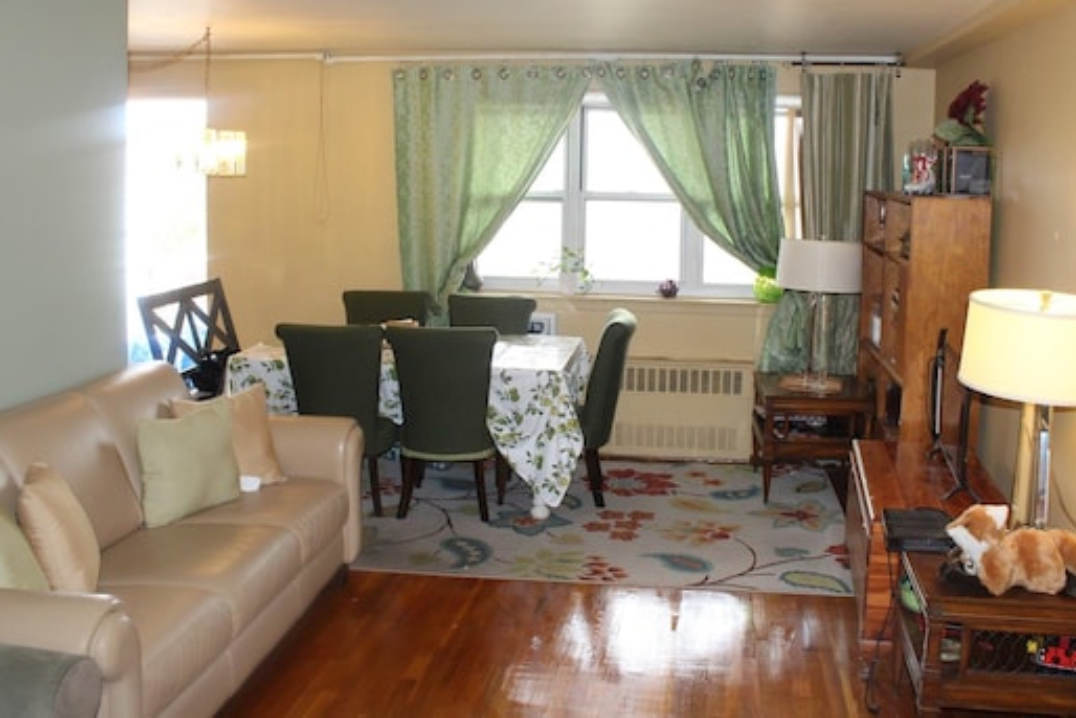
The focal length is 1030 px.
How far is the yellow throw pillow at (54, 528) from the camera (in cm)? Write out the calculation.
Endpoints: (28, 466), (90, 593)
True span ≈ 38.1 cm
Span in pixels = √((90 − 28)² + (593 − 466)²) = 141 px
Distance = focal length × true span / span in pixels = 1030 × 38.1 / 141 = 278.3 cm
